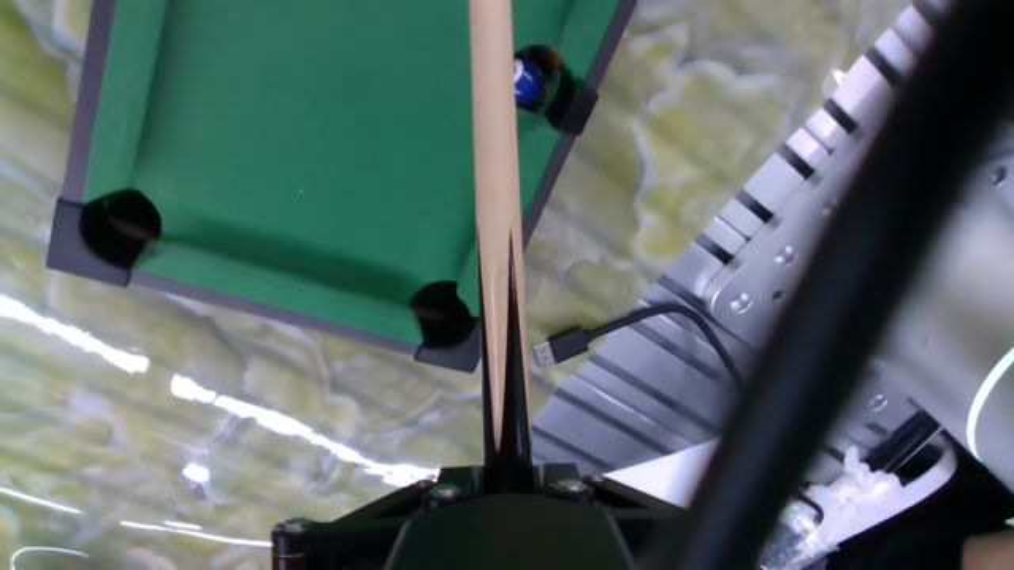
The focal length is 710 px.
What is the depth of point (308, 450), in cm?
54.8
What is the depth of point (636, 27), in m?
0.431
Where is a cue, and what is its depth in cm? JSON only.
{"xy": [495, 111], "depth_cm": 16.6}
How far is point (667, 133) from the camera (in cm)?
47.0
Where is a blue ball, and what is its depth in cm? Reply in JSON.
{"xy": [529, 81], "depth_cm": 38.7}
